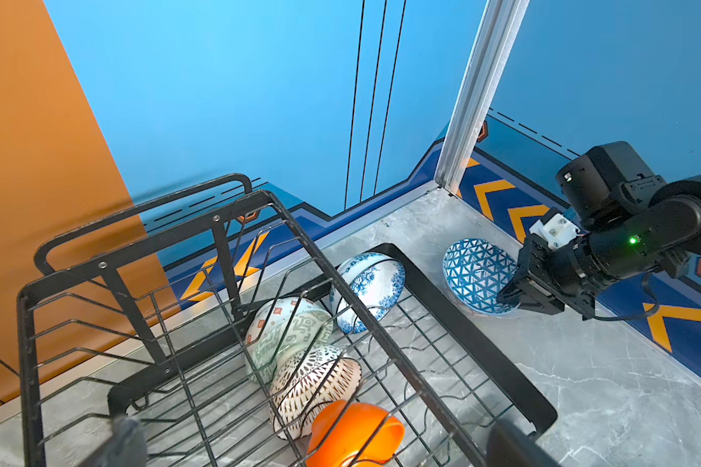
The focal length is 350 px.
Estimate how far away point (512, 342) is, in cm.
51.0
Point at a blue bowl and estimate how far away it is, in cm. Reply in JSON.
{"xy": [479, 266], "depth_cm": 52.9}
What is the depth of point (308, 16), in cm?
39.7
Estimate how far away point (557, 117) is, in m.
0.56
